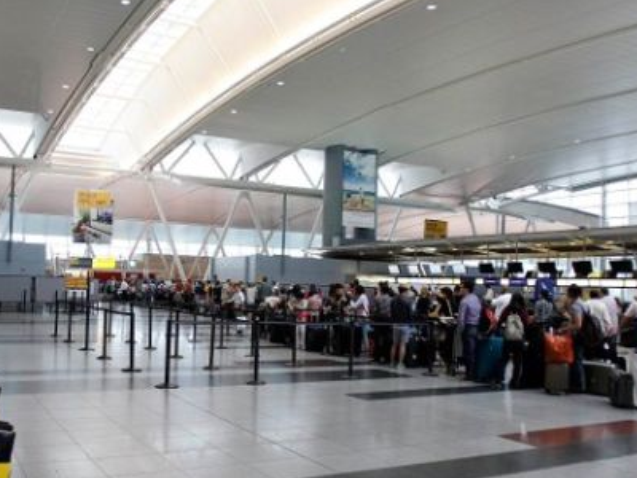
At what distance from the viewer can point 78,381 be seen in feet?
32.1

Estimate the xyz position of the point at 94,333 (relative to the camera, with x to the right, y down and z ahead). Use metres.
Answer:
(-6.34, 2.68, 18.43)

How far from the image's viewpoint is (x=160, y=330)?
20.5 metres

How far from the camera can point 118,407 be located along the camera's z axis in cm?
799

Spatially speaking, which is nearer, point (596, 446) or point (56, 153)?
point (596, 446)

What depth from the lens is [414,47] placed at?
1962 cm

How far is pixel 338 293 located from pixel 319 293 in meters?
1.95

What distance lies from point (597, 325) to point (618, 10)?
10023 millimetres

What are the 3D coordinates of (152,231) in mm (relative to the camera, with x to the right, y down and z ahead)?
(-12683, -532, 50151)

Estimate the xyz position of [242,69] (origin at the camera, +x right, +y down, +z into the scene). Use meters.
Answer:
(-2.58, -5.70, 22.69)

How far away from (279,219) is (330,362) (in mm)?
42042

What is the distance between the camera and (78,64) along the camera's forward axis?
20353 mm

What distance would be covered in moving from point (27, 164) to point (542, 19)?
26867 millimetres

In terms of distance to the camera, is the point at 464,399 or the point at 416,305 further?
the point at 416,305

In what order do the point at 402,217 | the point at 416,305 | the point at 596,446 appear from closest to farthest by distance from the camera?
the point at 596,446
the point at 416,305
the point at 402,217

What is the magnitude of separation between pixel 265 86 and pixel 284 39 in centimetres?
314

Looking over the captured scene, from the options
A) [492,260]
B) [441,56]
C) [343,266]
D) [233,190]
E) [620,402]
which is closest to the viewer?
[620,402]

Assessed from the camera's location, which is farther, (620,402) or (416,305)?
(416,305)

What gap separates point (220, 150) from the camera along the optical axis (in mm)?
39391

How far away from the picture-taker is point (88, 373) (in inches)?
418

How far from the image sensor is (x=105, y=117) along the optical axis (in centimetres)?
3395

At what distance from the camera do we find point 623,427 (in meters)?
8.20

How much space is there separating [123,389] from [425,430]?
14.3 ft
